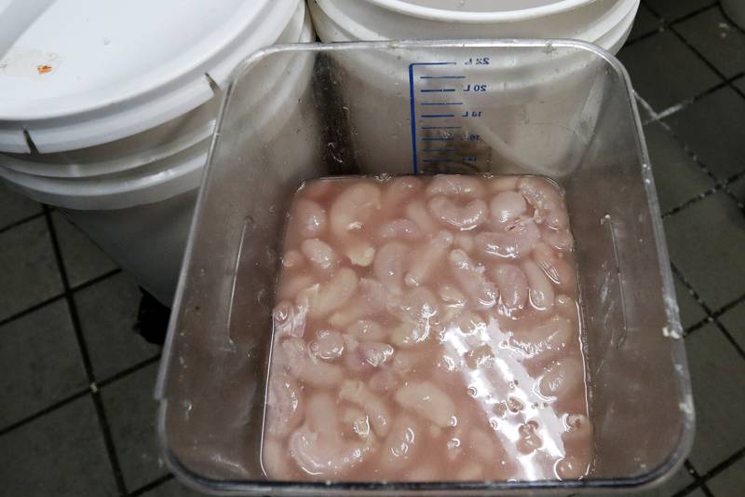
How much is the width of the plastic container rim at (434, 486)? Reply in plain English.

Around 11.3 in, I'd say.

